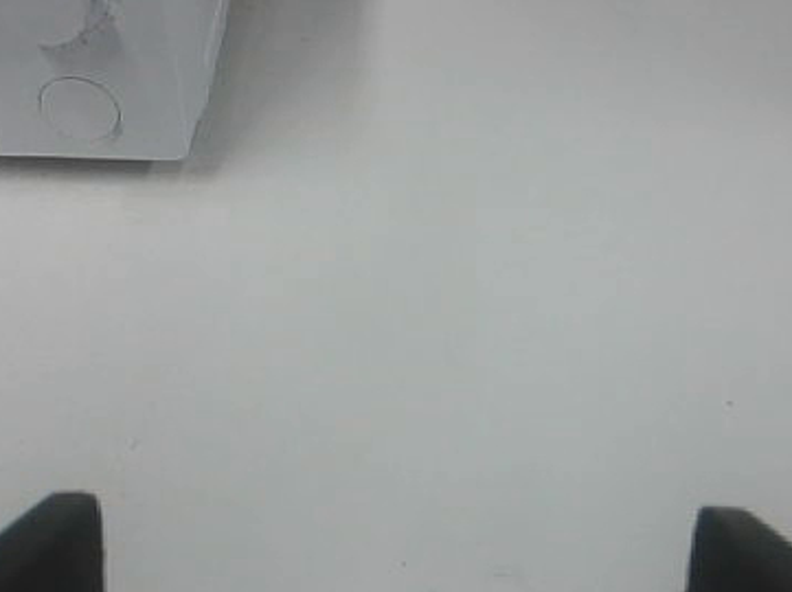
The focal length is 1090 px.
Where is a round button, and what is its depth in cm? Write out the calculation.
Pixel: (77, 106)
Edges: (40, 109), (119, 109)
Size in pixels = 119 - 40 = 79 px
True size: about 3.4 cm
Distance from the camera = focal length * true size / size in pixels = 1090 * 3.4 / 79 = 46.9 cm
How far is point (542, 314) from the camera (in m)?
0.453
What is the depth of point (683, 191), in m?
0.508
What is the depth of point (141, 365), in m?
0.433
